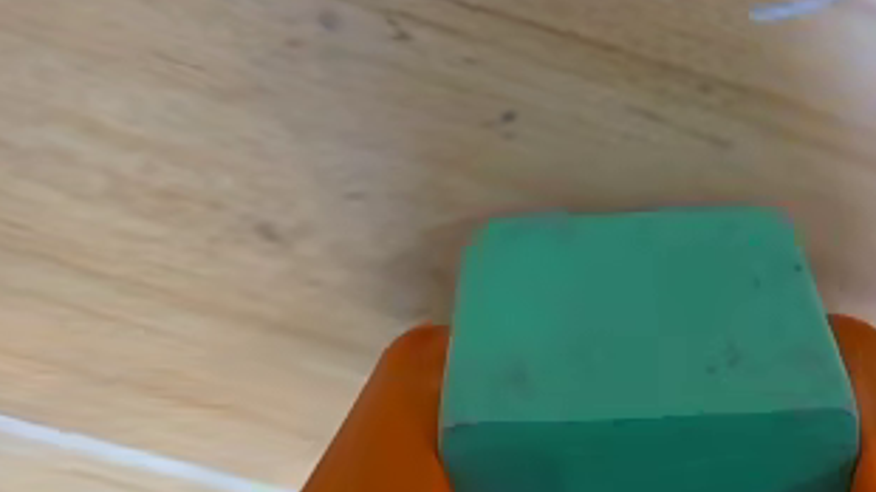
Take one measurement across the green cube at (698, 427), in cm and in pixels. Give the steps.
Actual span ≈ 4.0 cm
Opposite edges: (441, 437), (856, 422)
Apparent span = sqrt((856 - 441)^2 + (437 - 422)^2) = 415 px
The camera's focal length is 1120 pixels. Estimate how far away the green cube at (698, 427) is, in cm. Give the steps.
Distance from the camera = focal length * actual span / apparent span = 1120 * 4.0 / 415 = 10.8 cm
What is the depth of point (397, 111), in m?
0.136
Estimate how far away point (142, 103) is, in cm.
13.6
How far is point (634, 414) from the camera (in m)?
0.108
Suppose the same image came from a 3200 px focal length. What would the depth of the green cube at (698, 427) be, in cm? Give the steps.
Distance from the camera = focal length * actual span / apparent span = 3200 * 4.0 / 415 = 30.8 cm
